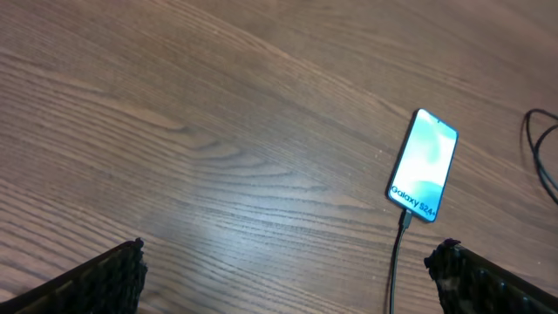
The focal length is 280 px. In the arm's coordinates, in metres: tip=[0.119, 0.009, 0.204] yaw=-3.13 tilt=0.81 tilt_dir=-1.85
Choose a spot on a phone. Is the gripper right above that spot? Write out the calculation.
Phone: pixel (421, 170)
Going straight down, the gripper lands at: (216, 251)
Offset right in the picture ≈ 0.268 m
Offset up in the picture ≈ 0.108 m
Picture right, in the arm's axes = (cos(yaw), sin(yaw)) = (cos(-3.13), sin(-3.13)) = (-1.000, -0.012)
Picture up, in the arm's axes = (-sin(yaw), cos(yaw)) = (0.012, -1.000)
Move = offset right × picture right + offset up × picture up = 0.268 × (-1.000, -0.012) + 0.108 × (0.012, -1.000) = (-0.267, -0.111) m
Target = tip + move = (0.119, 0.009) + (-0.267, -0.111) = (-0.148, -0.102) m
Distance to move = √((-0.267)² + (-0.111)²) = 0.289 m
Lined up (within 0.02 m)? 0.289 ≥ 0.02, so no
